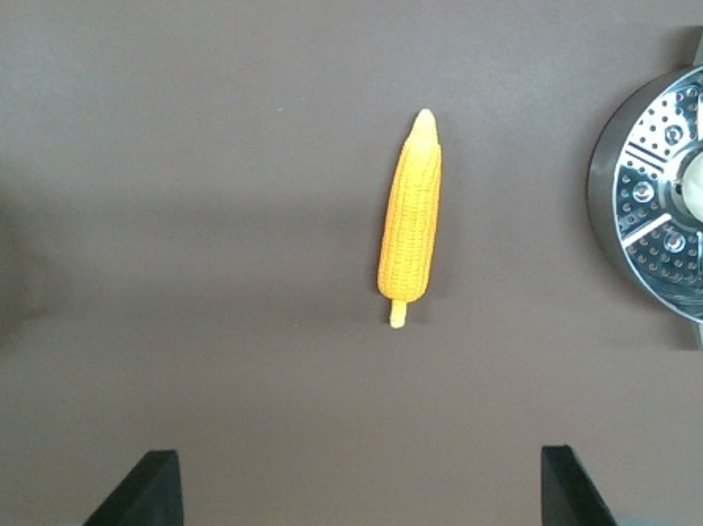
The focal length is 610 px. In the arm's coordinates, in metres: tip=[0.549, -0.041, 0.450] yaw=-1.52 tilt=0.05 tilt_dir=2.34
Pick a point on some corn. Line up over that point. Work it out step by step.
Corn: at (411, 215)
Spot straight below the gripper: (403, 234)
Offset right in the image ≈ 0.008 m
Offset up in the image ≈ 0.018 m
Image right, in the arm's axes = (cos(yaw), sin(yaw)) = (cos(-1.52), sin(-1.52)) = (0.051, -0.999)
Image up, in the arm's axes = (-sin(yaw), cos(yaw)) = (0.999, 0.051)
Move = offset right · image right + offset up · image up = 0.008 · (0.051, -0.999) + 0.018 · (0.999, 0.051) = (0.018, -0.007) m
New position = tip + move = (0.549, -0.041) + (0.018, -0.007) = (0.567, -0.048) m
Length of the move = √(0.018² + (-0.007)²) = 0.019 m
Lined up before moving (within 0.02 m)? 0.019 < 0.02, so yes
